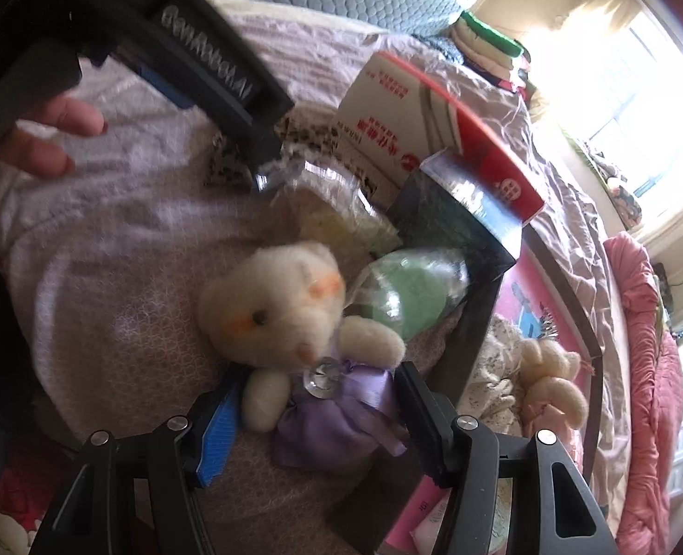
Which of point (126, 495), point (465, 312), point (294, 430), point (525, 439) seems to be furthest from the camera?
point (465, 312)

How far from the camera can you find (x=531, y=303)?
0.219 m

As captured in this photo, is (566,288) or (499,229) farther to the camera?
(566,288)

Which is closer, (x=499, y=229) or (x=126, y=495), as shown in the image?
(x=126, y=495)

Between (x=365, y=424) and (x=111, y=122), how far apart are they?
0.217 metres

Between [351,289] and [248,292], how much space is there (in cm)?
3.7

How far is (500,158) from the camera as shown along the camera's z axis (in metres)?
0.167

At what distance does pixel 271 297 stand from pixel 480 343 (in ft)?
0.333

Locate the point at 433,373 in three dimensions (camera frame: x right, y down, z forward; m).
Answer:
(0.050, 0.051, 0.142)

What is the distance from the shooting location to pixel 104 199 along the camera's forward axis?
0.101m

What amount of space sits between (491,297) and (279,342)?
120 millimetres

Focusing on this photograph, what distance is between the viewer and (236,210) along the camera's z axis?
0.133m

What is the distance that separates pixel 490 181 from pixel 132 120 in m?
0.243

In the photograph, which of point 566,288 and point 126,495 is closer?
point 126,495

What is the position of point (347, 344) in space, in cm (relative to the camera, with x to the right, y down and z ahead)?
(0.2, 2.1, 8.9)

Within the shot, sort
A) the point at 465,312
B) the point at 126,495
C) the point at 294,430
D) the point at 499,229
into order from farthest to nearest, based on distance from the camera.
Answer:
the point at 465,312, the point at 499,229, the point at 294,430, the point at 126,495

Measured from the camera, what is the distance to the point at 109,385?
3.03 inches

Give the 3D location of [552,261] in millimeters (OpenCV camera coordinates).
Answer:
(224, -20, 242)

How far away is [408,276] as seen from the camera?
0.107 metres

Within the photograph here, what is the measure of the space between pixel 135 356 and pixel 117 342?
0.033 ft

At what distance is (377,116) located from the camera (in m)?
0.195

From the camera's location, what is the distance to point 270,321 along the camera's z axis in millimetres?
81

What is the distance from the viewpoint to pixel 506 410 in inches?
4.35
